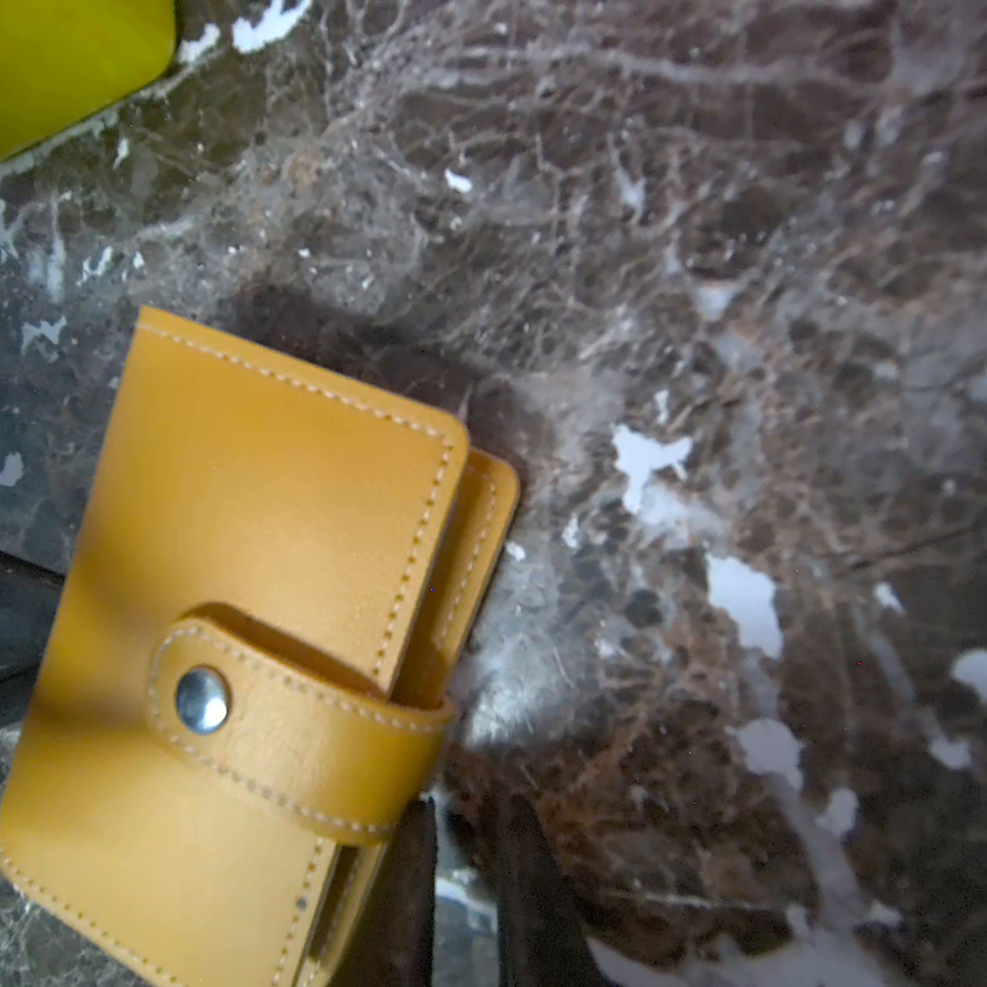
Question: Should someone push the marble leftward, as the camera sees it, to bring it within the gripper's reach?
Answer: yes

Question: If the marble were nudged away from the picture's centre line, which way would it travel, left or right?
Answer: right

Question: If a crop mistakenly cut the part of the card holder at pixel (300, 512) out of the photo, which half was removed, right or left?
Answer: left

